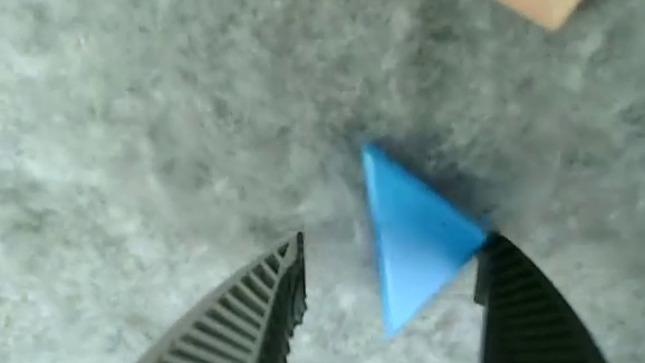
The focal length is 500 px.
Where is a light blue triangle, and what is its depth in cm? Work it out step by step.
Pixel: (413, 233)
Opposite edges: (374, 240), (481, 226)
Apparent size = √((481 - 374)² + (240 - 226)²) = 108 px
Actual size ≈ 2.5 cm
Distance from the camera = focal length × actual size / apparent size = 500 × 2.5 / 108 = 11.6 cm
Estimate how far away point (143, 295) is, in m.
0.13
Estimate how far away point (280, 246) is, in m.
0.12
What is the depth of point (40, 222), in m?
0.12
